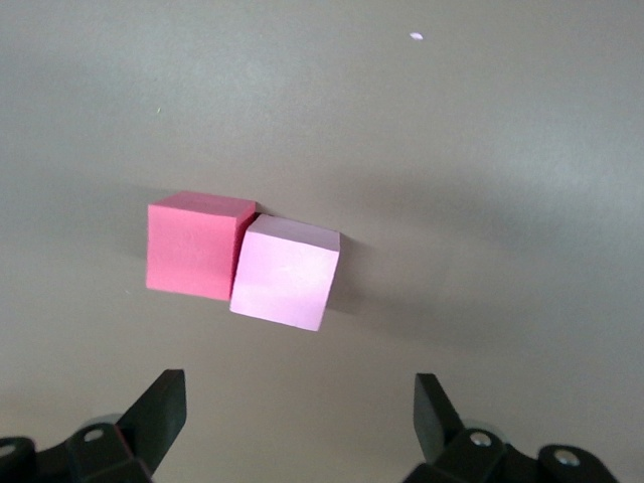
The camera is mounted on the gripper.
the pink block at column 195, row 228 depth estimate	257 mm
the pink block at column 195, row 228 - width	62 mm
